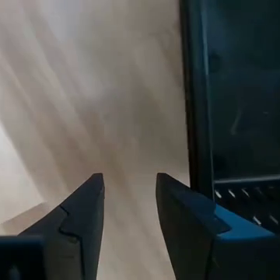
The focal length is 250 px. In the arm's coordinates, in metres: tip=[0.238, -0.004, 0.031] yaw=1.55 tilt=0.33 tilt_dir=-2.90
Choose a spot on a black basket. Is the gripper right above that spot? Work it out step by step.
Black basket: pixel (267, 102)
Going straight down, the gripper lands at: (132, 168)
Offset right in the picture ≈ 0.079 m
Offset up in the picture ≈ 0.040 m
Picture right, in the arm's axes = (cos(yaw), sin(yaw)) = (cos(1.55), sin(1.55)) = (0.021, 1.000)
Picture up, in the arm's axes = (-sin(yaw), cos(yaw)) = (-1.000, 0.021)
Move = offset right × picture right + offset up × picture up = 0.079 × (0.021, 1.000) + 0.040 × (-1.000, 0.021) = (-0.038, 0.080) m
New position = tip + move = (0.238, -0.004) + (-0.038, 0.080) = (0.200, 0.076) m
Distance to move = √((-0.038)² + 0.080²) = 0.089 m
Lined up (within 0.02 m)? 0.089 ≥ 0.02, so no
